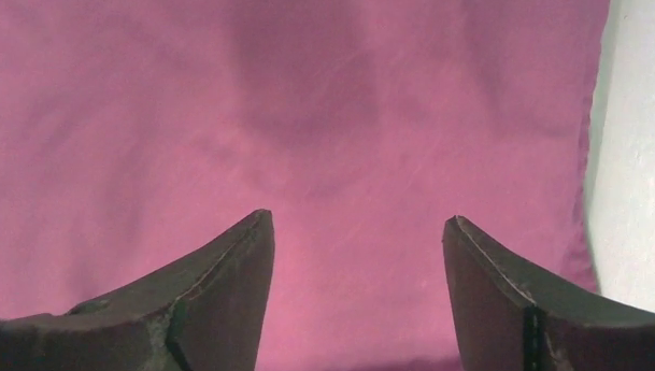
Where along the depth axis is pixel <133, 332>, counting from the camera? Give it in cm.
Answer:
6.5 centimetres
Of pixel <458, 241> and pixel <70, 146>, which lies nearer to the camera?
Answer:
pixel <458, 241>
Assess if pixel <550, 152> is at a larger distance from the camera than pixel <488, 360>. (Y/N)
Answer:
Y
Give me the depth of pixel <427, 30>. Give it in cm.
Answer:
20.0 centimetres
Find the real distance, not the image one, between pixel <550, 152> and pixel <507, 257>. Give it in cm.
Answer:
15.6 centimetres
Depth to pixel <507, 257>, please. Give it in cm.
Answer:
10.1 centimetres
Between pixel <70, 146> and pixel <458, 241>, how far is it? Give it in cm.
Answer:
17.0 centimetres
